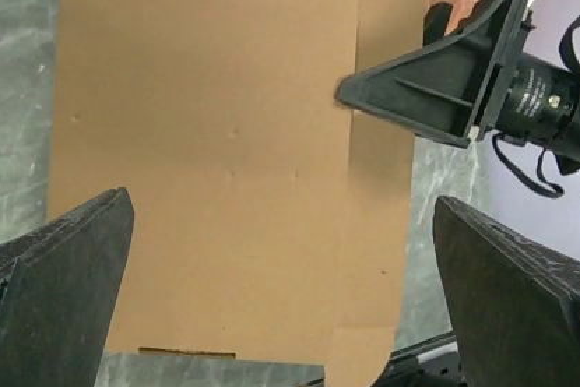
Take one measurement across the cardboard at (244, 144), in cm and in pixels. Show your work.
True size ≈ 23.8 cm
Opposite edges: (53, 134), (411, 153)
Apparent size = √((411 − 53)² + (153 − 134)²) = 359 px
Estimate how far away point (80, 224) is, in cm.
11.3
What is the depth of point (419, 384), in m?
0.59
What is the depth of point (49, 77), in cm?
40.6
